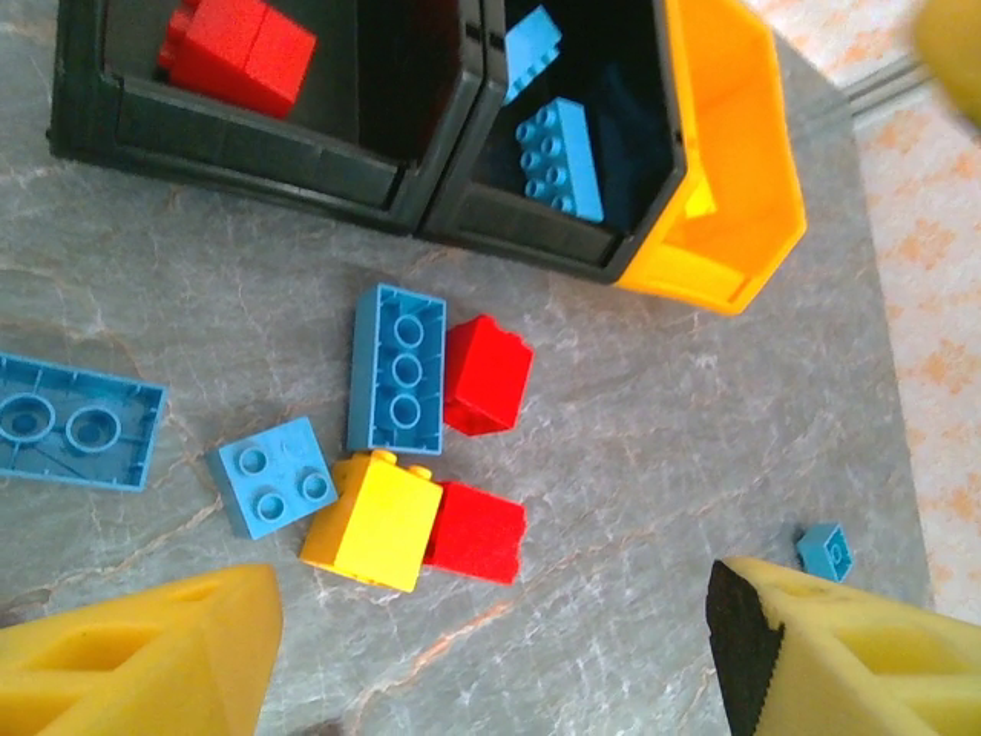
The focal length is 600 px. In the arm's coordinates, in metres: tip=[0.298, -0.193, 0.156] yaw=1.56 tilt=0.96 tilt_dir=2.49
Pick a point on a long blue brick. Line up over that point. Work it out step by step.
Long blue brick: pixel (77, 425)
Where the gripper would land: (217, 561)
Offset right in the image: about -0.046 m
Offset up in the image: about 0.040 m
Image right, in the arm's axes = (cos(yaw), sin(yaw)) = (cos(1.56), sin(1.56)) = (0.011, 1.000)
Image up, in the arm's axes = (-sin(yaw), cos(yaw)) = (-1.000, 0.011)
Move = offset right * image right + offset up * image up = -0.046 * (0.011, 1.000) + 0.040 * (-1.000, 0.011) = (-0.041, -0.046) m
Target = tip + move = (0.298, -0.193) + (-0.041, -0.046) = (0.257, -0.239) m
Distance to move = sqrt((-0.041)^2 + (-0.046)^2) = 0.062 m
Lined up before the move (within 0.02 m)? 0.062 >= 0.02, so no
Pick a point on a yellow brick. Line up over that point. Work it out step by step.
Yellow brick: pixel (370, 537)
Where the gripper would land: (217, 561)
Offset right in the image: about 0.040 m
Offset up in the image: about 0.007 m
Image right, in the arm's axes = (cos(yaw), sin(yaw)) = (cos(1.56), sin(1.56)) = (0.011, 1.000)
Image up, in the arm's axes = (-sin(yaw), cos(yaw)) = (-1.000, 0.011)
Move = offset right * image right + offset up * image up = 0.040 * (0.011, 1.000) + 0.007 * (-1.000, 0.011) = (-0.007, 0.040) m
Target = tip + move = (0.298, -0.193) + (-0.007, 0.040) = (0.291, -0.153) m
Distance to move = sqrt((-0.007)^2 + 0.040^2) = 0.041 m
Lined up before the move (within 0.02 m)? 0.041 >= 0.02, so no
